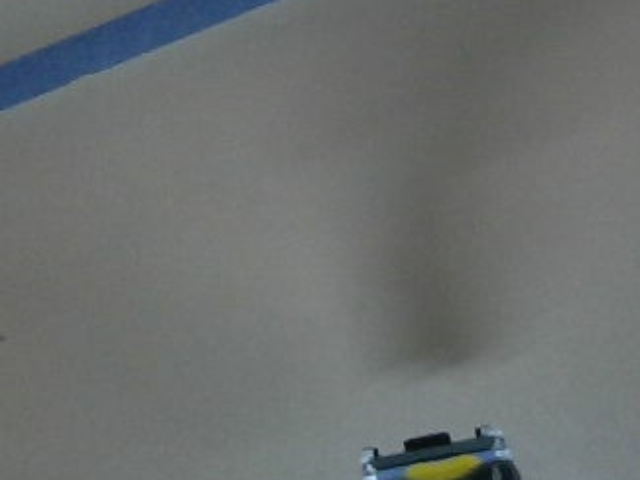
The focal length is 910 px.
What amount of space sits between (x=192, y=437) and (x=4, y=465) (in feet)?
0.172

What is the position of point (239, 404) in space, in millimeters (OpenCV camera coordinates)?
(-21, 44, 246)

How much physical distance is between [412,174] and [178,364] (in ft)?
0.262

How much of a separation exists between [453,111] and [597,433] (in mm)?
93

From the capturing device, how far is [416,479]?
0.562 ft

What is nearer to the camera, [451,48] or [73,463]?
[451,48]

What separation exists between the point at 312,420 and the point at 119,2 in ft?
0.381

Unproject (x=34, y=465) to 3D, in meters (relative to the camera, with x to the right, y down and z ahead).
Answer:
(-0.077, 0.061, 0.257)

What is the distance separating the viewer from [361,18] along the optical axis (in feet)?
0.725

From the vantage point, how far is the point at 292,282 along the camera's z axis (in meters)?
0.237

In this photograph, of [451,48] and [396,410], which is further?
[396,410]

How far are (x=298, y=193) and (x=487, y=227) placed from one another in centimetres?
4.8

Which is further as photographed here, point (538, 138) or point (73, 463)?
point (73, 463)

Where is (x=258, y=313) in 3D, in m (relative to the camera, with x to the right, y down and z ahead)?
(-0.016, 0.019, 0.240)

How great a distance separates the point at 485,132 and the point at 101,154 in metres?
0.096

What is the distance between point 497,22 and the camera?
0.217 m

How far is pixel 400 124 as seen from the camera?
0.225m

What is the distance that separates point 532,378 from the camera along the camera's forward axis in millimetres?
235

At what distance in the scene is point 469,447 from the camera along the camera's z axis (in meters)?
0.178

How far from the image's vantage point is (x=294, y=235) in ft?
0.769

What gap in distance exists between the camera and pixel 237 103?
0.751 feet
